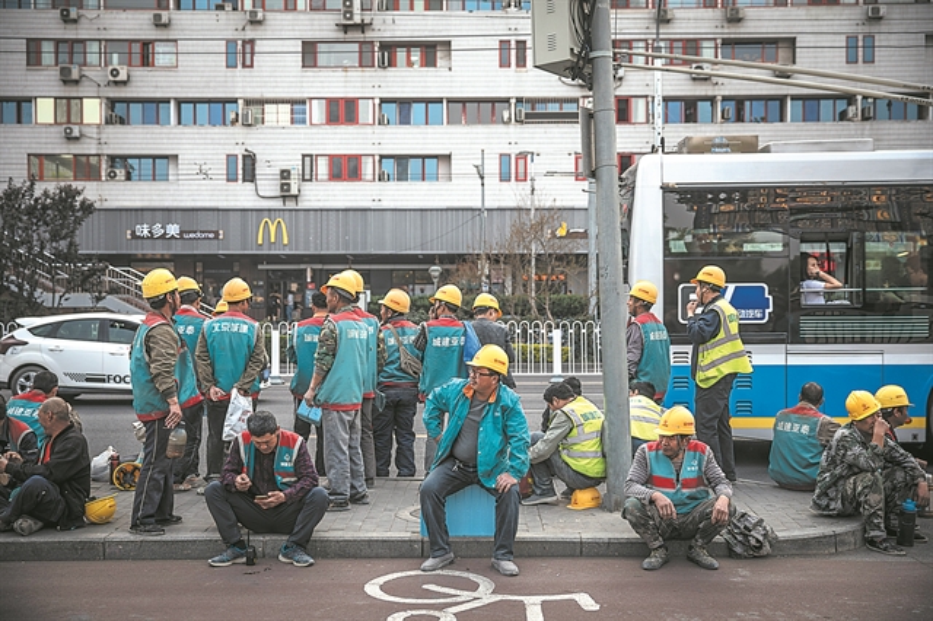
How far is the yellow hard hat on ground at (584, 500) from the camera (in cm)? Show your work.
Edge pixels: (567, 505), (601, 499)
Actual size ≈ 30.9 cm
Size in the image = sqrt((601 - 567)^2 + (505 - 499)^2) = 35 px
Focal length ≈ 890 px
Distance from the camera = focal length * actual size / size in the image = 890 * 30.9 / 35 = 785.7 cm
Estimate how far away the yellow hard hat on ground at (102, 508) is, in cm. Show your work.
Edge pixels: (84, 509), (116, 509)
Actual size ≈ 25.5 cm
Size in the image = 116 - 84 = 32 px
Distance from the camera = focal length * actual size / size in the image = 890 * 25.5 / 32 = 709.2 cm
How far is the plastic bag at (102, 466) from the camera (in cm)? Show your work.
Edge pixels: (111, 445), (98, 482)
Actual size ≈ 38.7 cm
Size in the image = sqrt((111 - 98)^2 + (482 - 445)^2) = 39 px
Distance from the camera = focal length * actual size / size in the image = 890 * 38.7 / 39 = 883.2 cm
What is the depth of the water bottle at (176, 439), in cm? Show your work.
Edge pixels: (180, 423), (173, 459)
Actual size ≈ 28.0 cm
Size in the image = sqrt((180 - 173)^2 + (459 - 423)^2) = 37 px
Distance from the camera = focal length * actual size / size in the image = 890 * 28.0 / 37 = 673.5 cm
